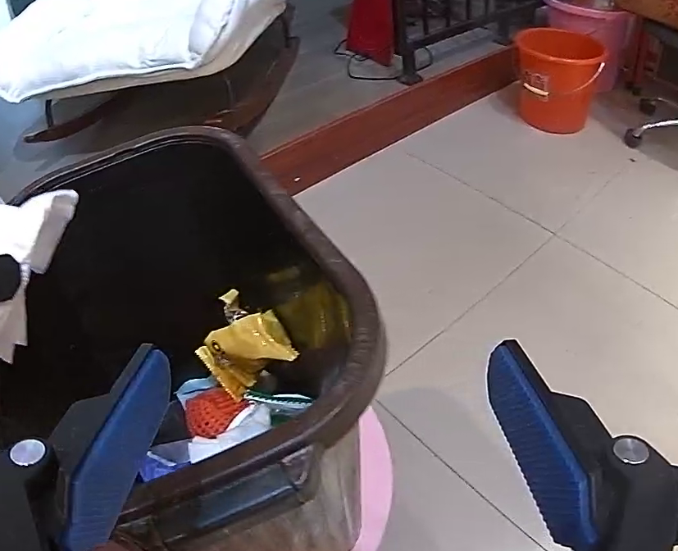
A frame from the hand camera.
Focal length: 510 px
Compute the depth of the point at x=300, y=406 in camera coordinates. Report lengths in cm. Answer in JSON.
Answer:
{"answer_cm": 40}
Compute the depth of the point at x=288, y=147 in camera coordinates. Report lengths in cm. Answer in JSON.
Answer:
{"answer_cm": 123}
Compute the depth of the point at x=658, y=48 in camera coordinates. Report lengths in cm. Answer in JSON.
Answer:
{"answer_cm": 137}
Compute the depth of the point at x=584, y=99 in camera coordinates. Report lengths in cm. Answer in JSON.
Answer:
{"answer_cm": 132}
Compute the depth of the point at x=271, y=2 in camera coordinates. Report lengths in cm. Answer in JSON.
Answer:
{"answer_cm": 124}
